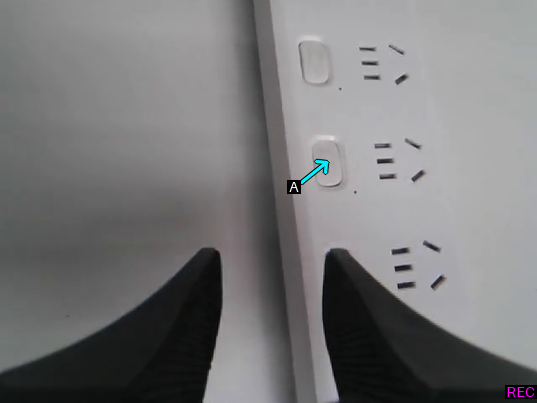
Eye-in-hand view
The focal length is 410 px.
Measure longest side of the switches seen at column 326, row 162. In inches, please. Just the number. 0.7
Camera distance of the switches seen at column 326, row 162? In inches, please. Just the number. 6.3
